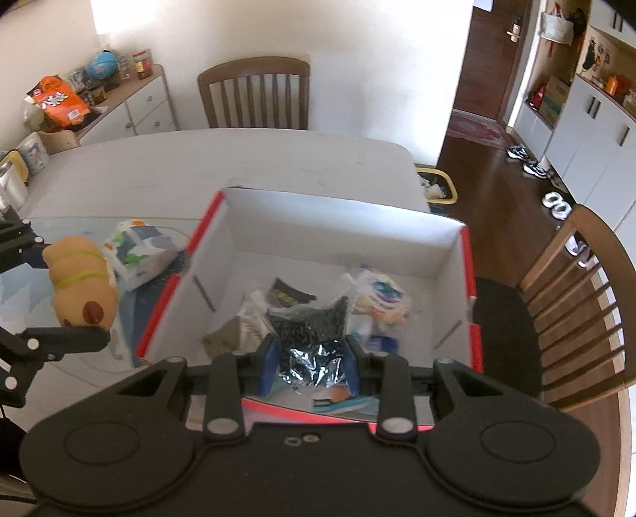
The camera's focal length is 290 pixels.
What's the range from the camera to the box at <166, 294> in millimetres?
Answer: 244 millimeters
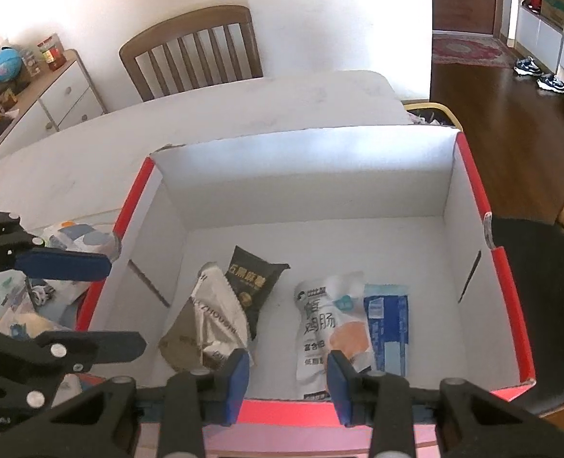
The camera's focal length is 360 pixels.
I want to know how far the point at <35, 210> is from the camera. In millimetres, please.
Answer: 512 millimeters
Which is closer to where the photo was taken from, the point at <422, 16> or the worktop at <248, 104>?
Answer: the worktop at <248, 104>
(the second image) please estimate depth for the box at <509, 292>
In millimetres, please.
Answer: 171 millimeters
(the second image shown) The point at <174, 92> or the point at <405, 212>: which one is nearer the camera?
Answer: the point at <405, 212>
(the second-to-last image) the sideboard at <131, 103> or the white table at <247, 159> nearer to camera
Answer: the white table
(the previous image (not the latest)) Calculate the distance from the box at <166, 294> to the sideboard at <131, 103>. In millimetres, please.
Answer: 1103 millimeters
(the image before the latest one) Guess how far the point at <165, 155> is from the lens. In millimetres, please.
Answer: 567 millimeters
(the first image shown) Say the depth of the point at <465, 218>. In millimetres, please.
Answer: 1533 millimeters
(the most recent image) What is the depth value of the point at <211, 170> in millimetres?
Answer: 325 millimeters
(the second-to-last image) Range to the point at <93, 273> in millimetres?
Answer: 140 millimeters
